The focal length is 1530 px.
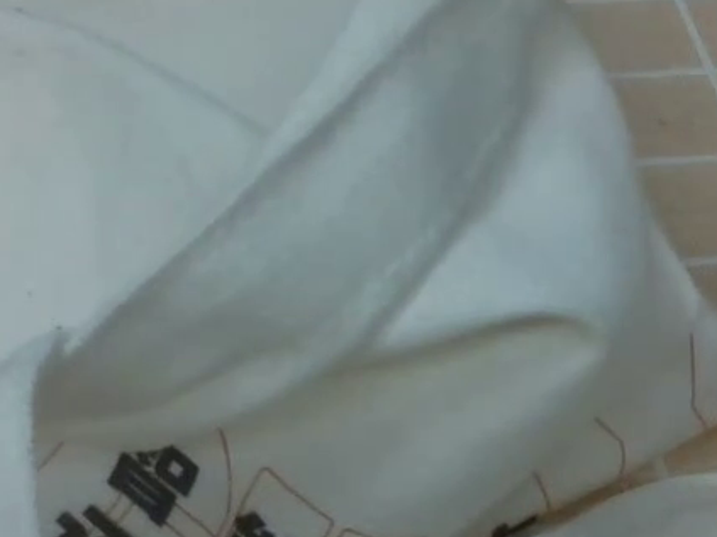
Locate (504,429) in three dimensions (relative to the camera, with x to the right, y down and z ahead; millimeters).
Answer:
(23, 25, 239)

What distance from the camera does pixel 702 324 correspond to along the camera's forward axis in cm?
31.0

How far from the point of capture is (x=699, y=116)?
0.412 metres

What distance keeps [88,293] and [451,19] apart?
0.093 metres

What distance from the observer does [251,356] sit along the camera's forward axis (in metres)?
0.216

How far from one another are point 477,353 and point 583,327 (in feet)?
0.054

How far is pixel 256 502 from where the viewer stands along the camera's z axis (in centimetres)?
26.3

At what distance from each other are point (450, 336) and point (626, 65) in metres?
0.226

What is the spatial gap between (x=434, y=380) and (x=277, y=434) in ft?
0.102

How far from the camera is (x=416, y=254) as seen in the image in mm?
218

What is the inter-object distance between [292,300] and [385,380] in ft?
0.106

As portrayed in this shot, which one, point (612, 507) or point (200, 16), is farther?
point (200, 16)

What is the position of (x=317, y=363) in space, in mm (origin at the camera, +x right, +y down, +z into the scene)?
(-6, 14, 218)

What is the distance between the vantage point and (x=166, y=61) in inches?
14.67

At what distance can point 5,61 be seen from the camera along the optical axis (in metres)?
0.279

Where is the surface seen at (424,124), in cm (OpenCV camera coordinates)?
(0.9, -2.0, 21.6)

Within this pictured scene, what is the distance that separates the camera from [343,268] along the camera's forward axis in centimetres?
21.3

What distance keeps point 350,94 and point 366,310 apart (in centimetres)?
3.1

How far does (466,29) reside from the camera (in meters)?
0.220
